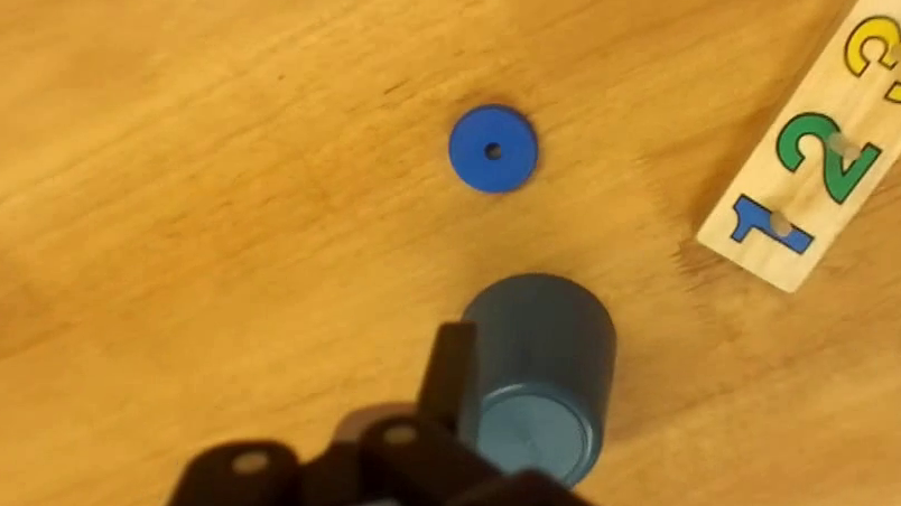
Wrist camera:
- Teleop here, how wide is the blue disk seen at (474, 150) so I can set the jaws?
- 3.9 cm
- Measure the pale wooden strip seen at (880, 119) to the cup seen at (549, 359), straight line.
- 17.2 cm
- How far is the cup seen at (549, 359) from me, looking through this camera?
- 33.4 cm
